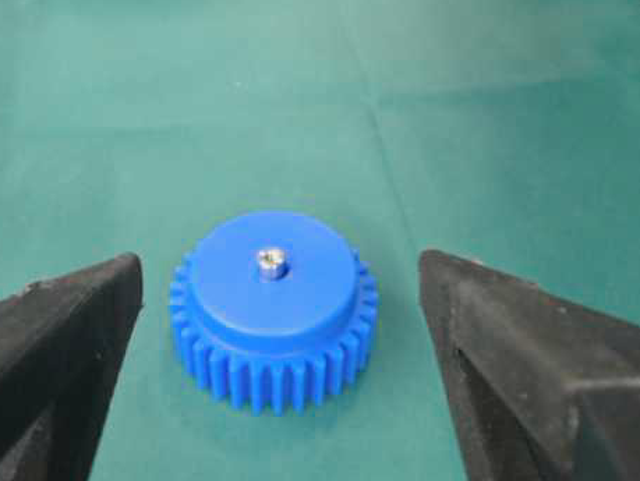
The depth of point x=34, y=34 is 553 mm.
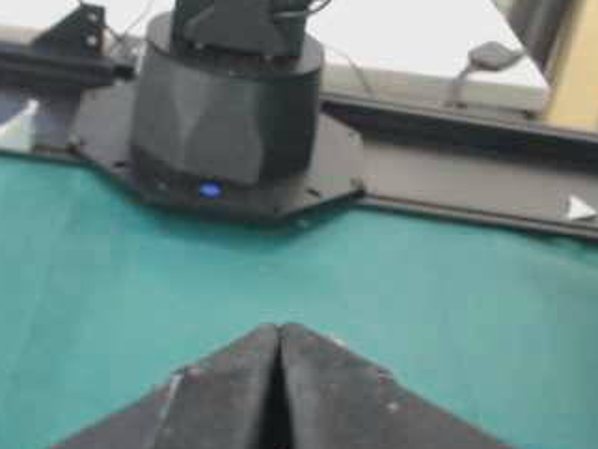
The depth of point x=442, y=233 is 771 mm.
